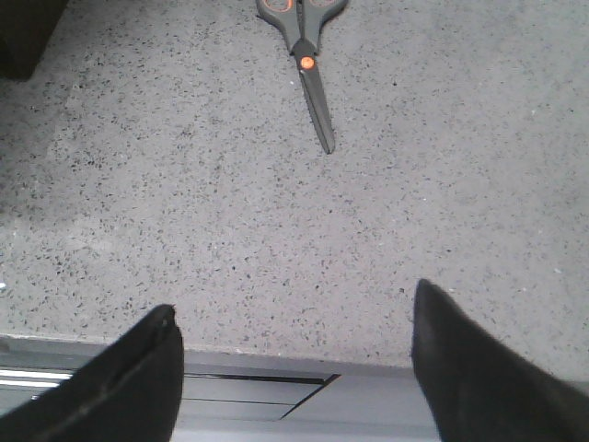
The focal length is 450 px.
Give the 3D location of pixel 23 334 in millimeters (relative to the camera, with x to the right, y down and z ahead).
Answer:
(-140, 65, 239)

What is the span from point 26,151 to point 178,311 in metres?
0.145

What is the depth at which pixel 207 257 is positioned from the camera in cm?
27.2

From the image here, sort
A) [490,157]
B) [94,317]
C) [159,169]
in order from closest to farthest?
[94,317] → [159,169] → [490,157]

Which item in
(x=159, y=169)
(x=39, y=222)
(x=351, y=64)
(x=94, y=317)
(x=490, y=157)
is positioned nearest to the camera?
(x=94, y=317)

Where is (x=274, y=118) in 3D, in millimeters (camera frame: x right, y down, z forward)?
(-12, -67, 329)

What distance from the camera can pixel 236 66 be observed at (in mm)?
349

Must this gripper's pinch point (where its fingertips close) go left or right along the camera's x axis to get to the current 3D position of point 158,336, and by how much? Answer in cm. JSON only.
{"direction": "left", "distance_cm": 3.1}

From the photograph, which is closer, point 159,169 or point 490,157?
point 159,169

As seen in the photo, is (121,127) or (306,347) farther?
(121,127)

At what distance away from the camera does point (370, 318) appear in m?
0.266

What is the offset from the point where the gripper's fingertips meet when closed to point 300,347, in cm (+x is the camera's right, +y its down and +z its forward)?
(0.2, 4.5, 13.7)

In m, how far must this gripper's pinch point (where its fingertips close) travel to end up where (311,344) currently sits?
0.145

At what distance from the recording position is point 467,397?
0.086 m

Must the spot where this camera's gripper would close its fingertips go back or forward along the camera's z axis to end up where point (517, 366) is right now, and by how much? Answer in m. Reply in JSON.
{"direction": "back", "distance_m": 0.037}

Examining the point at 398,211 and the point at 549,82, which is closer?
the point at 398,211

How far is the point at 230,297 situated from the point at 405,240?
4.64 inches

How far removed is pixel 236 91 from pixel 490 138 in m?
0.195

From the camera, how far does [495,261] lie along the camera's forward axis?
0.969 ft

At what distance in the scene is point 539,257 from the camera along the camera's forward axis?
0.987 feet

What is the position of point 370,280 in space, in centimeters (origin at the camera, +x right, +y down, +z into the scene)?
(4.8, 4.3, 27.8)

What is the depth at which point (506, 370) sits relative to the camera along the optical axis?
0.257 feet

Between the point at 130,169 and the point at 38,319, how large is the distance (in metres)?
0.102

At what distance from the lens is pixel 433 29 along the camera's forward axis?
1.309 ft

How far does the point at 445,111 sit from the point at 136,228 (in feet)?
0.799

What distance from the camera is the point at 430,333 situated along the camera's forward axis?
10.4cm

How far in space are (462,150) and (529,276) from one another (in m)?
0.100
